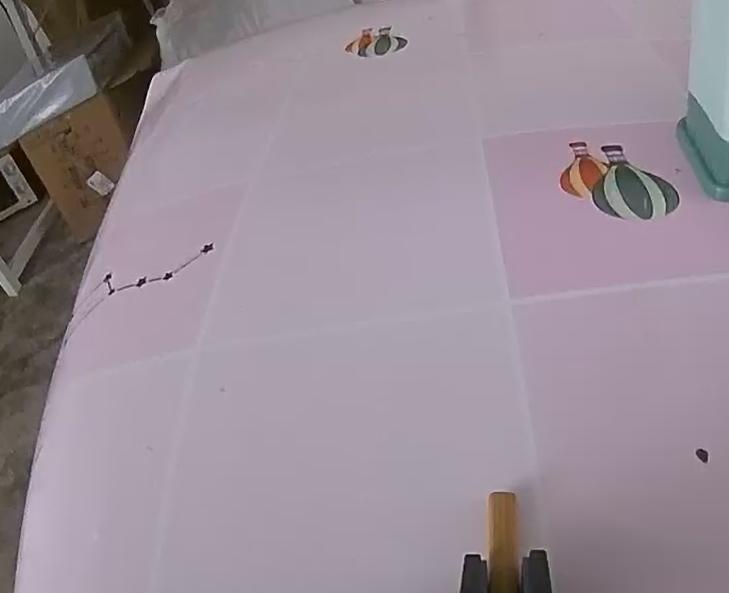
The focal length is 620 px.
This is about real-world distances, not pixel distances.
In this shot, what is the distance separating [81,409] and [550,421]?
0.161m

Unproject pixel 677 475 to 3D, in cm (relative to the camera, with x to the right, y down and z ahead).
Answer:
(7.2, 4.0, 12.5)

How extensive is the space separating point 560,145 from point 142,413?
184 millimetres

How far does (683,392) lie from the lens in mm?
140

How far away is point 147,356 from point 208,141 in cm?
15.7

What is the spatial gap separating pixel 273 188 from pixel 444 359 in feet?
0.430

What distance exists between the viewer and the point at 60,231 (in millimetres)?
1464

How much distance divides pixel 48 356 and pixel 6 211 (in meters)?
0.852

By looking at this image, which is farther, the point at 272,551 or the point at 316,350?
the point at 316,350

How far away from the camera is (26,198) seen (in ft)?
5.406

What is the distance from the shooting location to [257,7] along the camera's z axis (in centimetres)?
130.8

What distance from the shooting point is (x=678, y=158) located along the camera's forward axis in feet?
0.697

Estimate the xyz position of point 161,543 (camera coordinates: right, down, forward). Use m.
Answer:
(-0.058, 0.063, 0.153)

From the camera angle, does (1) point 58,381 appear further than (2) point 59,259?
No

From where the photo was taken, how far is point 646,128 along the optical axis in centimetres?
23.2

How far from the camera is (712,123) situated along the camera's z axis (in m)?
0.187

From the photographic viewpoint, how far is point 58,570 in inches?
6.22

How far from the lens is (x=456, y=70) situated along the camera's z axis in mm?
310

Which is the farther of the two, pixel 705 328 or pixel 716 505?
pixel 705 328

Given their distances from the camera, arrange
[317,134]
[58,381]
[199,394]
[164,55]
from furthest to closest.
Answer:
[164,55]
[317,134]
[58,381]
[199,394]

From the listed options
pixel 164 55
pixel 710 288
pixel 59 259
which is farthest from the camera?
pixel 59 259

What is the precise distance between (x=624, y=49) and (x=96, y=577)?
0.333 metres

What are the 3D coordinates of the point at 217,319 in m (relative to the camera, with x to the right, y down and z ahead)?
(-0.051, 0.006, 0.212)
